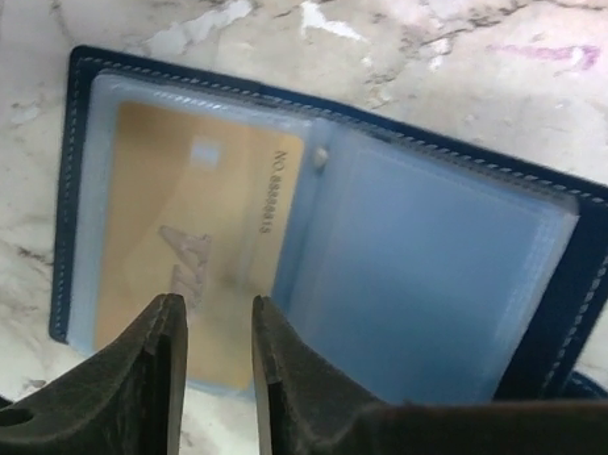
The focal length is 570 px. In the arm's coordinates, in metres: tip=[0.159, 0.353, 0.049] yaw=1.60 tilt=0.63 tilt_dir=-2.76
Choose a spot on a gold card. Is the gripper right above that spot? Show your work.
Gold card: at (204, 170)
Going straight down, the gripper lands at: (243, 272)
Gap right in the image ≈ -0.010 m
Gap up in the image ≈ 0.032 m
Image right, in the arm's axes = (cos(yaw), sin(yaw)) = (cos(1.60), sin(1.60)) = (-0.029, 1.000)
Image up, in the arm's axes = (-sin(yaw), cos(yaw)) = (-1.000, -0.029)
Move = gap right · image right + gap up · image up = -0.010 · (-0.029, 1.000) + 0.032 · (-1.000, -0.029) = (-0.032, -0.011) m
New position = tip + move = (0.159, 0.353) + (-0.032, -0.011) = (0.127, 0.342) m
Distance to move = √((-0.032)² + (-0.011)²) = 0.034 m
Lined up (within 0.02 m)? 0.034 ≥ 0.02, so no
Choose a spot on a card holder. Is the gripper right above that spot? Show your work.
Card holder: at (433, 253)
Going straight down, the gripper lands at: (243, 272)
Gap right in the image ≈ 0.055 m
Gap up in the image ≈ 0.008 m
Image right, in the arm's axes = (cos(yaw), sin(yaw)) = (cos(1.60), sin(1.60)) = (-0.029, 1.000)
Image up, in the arm's axes = (-sin(yaw), cos(yaw)) = (-1.000, -0.029)
Move = gap right · image right + gap up · image up = 0.055 · (-0.029, 1.000) + 0.008 · (-1.000, -0.029) = (-0.010, 0.055) m
New position = tip + move = (0.159, 0.353) + (-0.010, 0.055) = (0.149, 0.408) m
Distance to move = √((-0.010)² + 0.055²) = 0.056 m
Lined up (within 0.02 m)? 0.056 ≥ 0.02, so no
